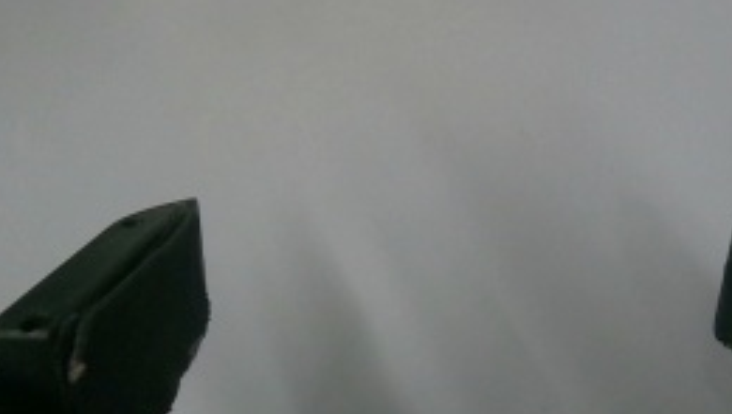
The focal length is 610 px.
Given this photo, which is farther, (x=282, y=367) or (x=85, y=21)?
(x=85, y=21)

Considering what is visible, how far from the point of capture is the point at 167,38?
0.207m

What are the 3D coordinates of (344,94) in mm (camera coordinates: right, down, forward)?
(-6, -34, 186)

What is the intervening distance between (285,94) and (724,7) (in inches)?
5.59

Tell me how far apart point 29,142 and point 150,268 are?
13.7 centimetres

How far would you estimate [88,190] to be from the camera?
0.178 meters

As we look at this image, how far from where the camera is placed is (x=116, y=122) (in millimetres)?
190

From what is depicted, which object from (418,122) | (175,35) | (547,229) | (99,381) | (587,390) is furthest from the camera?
(175,35)

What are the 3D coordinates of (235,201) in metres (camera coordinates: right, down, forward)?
(-0.036, -0.002, 0.171)

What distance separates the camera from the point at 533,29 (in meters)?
0.191

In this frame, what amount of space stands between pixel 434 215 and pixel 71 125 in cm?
11.5

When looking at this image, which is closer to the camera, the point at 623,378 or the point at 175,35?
the point at 623,378

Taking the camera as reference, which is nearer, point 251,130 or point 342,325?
point 342,325

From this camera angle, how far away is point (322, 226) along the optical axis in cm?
16.4

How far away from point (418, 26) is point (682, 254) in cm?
10.6

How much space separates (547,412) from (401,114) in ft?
0.299

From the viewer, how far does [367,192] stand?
6.59 inches

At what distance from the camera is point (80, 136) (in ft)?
0.620

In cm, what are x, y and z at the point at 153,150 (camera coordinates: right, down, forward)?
(-6.2, -1.7, 18.3)

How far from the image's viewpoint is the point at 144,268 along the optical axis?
7.7 cm

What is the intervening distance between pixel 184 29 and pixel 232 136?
0.051m

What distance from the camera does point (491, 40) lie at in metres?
0.190

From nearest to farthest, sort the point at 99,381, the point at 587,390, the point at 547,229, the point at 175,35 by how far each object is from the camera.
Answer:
the point at 99,381 < the point at 587,390 < the point at 547,229 < the point at 175,35
